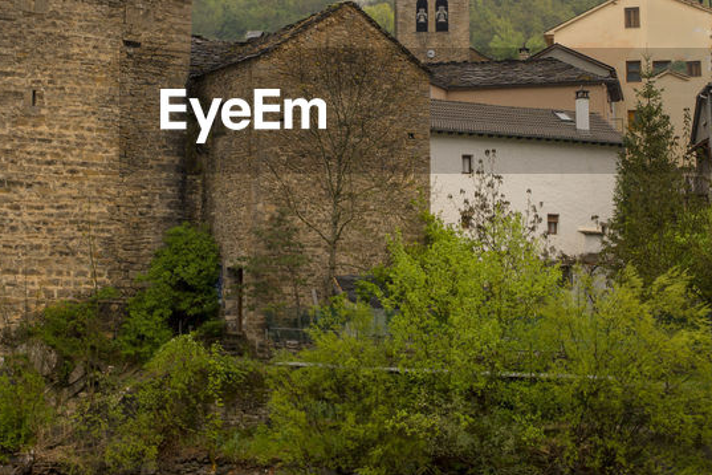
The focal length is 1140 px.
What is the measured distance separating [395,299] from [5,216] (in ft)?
31.9

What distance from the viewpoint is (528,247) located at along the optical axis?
22894 millimetres

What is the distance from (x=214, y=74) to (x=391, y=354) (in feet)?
35.2

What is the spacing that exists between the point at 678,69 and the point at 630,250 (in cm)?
3083

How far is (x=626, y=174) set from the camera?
32.5m

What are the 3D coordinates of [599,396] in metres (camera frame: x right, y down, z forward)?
(4.37, 2.80, 20.75)

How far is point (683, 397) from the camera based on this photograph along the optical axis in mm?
20668

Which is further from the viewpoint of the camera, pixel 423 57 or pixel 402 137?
pixel 423 57

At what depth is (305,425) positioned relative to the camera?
22129 millimetres

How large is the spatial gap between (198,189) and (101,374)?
585 centimetres

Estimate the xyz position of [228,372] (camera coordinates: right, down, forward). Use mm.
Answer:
(-2773, 2895, 25407)

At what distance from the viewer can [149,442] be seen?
24.4 m

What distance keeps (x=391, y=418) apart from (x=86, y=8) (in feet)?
44.1

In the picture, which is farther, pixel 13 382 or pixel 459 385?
pixel 13 382

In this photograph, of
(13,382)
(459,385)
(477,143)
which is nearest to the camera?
(459,385)

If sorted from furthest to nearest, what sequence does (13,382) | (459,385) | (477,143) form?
(477,143), (13,382), (459,385)

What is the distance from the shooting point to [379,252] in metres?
29.3

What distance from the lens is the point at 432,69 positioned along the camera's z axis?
49.5 metres

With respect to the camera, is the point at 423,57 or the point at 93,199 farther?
the point at 423,57

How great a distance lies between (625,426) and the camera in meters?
21.1

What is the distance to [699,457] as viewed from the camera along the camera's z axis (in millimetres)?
20975

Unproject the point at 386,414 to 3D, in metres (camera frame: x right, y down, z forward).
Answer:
(0.57, 3.22, 21.46)

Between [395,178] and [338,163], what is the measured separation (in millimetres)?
1717
